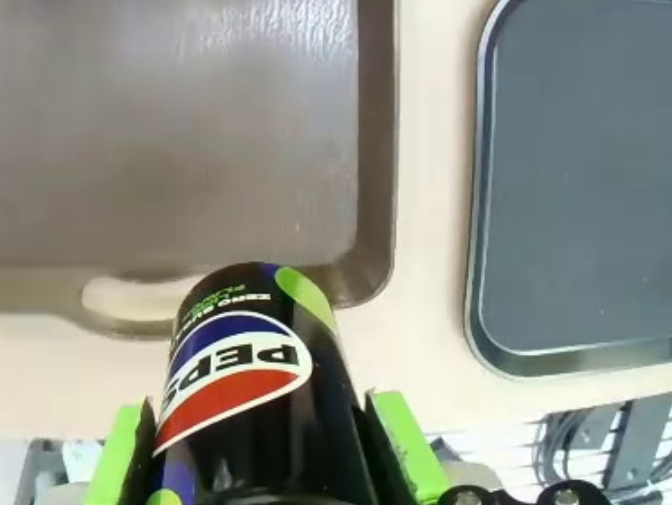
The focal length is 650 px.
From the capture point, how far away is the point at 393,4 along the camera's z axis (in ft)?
1.04

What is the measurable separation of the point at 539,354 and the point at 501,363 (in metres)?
0.03

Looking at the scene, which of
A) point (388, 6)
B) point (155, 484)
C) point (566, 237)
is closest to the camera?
point (155, 484)

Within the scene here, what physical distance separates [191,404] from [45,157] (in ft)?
0.90

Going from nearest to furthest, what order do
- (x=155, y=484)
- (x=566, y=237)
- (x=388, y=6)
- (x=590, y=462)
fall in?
(x=155, y=484) → (x=388, y=6) → (x=566, y=237) → (x=590, y=462)

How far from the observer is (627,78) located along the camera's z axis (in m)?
0.37

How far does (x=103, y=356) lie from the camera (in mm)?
404

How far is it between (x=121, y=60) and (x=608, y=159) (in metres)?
0.30

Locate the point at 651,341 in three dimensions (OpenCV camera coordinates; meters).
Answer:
(0.239, 0.066, 0.451)

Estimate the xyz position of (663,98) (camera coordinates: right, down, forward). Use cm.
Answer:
(21.5, -9.8, 38.0)

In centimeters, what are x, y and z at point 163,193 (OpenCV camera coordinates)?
(-9.9, -3.4, 36.4)

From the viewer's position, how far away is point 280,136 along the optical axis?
36.0 centimetres

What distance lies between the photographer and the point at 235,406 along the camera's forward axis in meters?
0.12

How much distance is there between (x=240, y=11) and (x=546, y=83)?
183 millimetres

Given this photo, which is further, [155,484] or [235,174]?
[235,174]

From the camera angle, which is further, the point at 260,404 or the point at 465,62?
the point at 465,62

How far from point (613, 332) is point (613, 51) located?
0.649 ft

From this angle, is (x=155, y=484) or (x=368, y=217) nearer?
(x=155, y=484)

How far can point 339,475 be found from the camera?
0.360ft

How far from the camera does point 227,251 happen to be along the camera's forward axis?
38.2cm

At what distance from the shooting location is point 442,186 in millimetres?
385

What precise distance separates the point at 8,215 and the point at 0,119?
5.9cm

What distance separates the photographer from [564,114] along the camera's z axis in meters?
0.38
